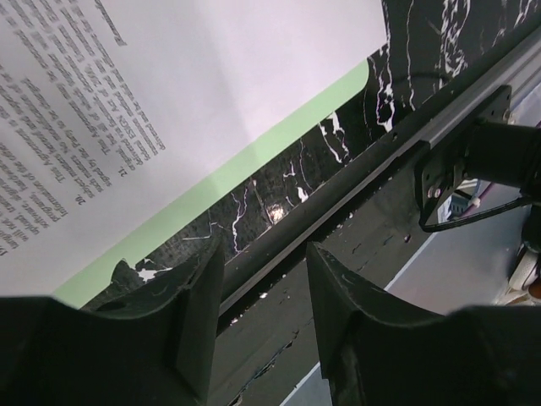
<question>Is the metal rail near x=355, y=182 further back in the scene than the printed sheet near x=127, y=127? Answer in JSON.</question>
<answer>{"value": true}</answer>
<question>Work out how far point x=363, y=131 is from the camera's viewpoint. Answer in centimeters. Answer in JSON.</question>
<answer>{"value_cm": 26}</answer>
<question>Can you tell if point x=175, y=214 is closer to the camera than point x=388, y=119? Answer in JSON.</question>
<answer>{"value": true}</answer>
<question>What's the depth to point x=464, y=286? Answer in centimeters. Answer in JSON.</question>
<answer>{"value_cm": 54}</answer>
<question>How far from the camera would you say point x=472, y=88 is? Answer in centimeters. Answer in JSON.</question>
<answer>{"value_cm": 36}</answer>
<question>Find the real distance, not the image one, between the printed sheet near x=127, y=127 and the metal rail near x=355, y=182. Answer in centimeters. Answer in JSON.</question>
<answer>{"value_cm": 19}</answer>
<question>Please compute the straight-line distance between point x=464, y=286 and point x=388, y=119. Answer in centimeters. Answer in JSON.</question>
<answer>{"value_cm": 40}</answer>
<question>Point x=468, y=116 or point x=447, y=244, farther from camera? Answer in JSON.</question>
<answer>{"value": "point x=447, y=244"}</answer>
